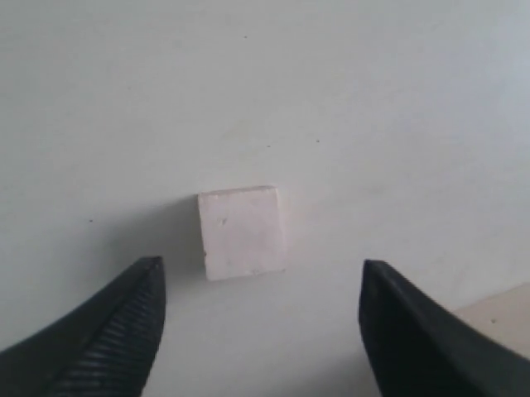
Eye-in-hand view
* **lateral correction for the small cube at (243, 243):** left
* **fingertip approach distance the small cube at (243, 243) (centimetres):** 6.9
